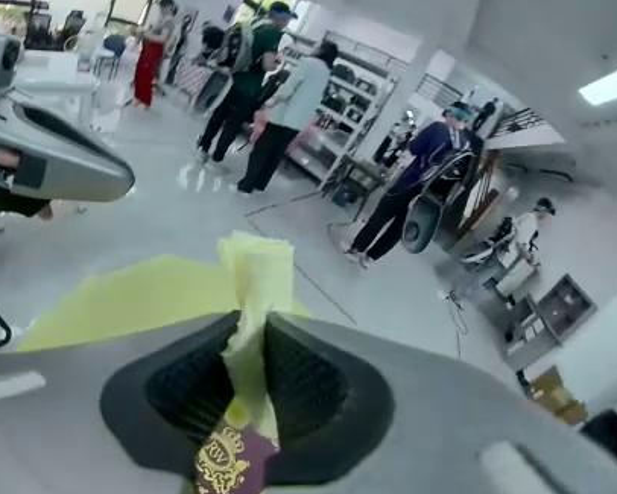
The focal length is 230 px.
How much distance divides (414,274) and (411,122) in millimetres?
4887

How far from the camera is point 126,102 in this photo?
6.746 feet

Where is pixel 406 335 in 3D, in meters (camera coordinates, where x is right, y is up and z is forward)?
(0.835, -0.752, 1.948)

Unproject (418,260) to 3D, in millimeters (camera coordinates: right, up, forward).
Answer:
(1534, -222, 3219)

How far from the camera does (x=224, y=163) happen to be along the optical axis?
7.483 ft

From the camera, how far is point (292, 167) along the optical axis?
3242 mm

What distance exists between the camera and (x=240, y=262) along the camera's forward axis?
11.2cm

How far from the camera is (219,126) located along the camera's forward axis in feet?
6.143

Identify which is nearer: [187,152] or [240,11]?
[187,152]

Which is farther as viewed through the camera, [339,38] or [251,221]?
[339,38]

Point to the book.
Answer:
(230, 470)

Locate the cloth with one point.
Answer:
(257, 272)

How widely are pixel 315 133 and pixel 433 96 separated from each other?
4400 millimetres

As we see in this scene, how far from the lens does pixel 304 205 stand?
2578 millimetres

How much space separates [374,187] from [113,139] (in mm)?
3202

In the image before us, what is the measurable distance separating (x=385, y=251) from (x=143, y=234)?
2.006 m

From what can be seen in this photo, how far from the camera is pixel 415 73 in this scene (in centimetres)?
254.3

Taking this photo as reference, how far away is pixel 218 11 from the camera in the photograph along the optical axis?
124.72 inches

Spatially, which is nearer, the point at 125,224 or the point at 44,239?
the point at 44,239
